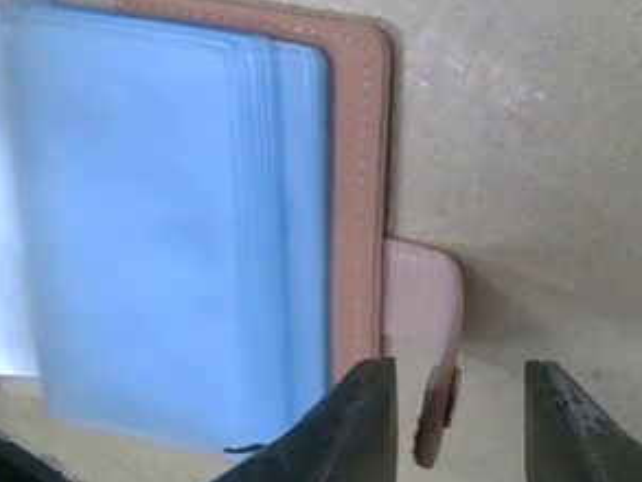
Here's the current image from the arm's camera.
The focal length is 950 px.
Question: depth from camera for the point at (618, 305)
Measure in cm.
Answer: Close to 16.6 cm.

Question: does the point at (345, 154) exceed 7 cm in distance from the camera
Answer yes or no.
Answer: Yes

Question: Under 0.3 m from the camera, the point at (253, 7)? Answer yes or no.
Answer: Yes

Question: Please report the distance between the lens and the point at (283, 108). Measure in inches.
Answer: That's 7.0 in.

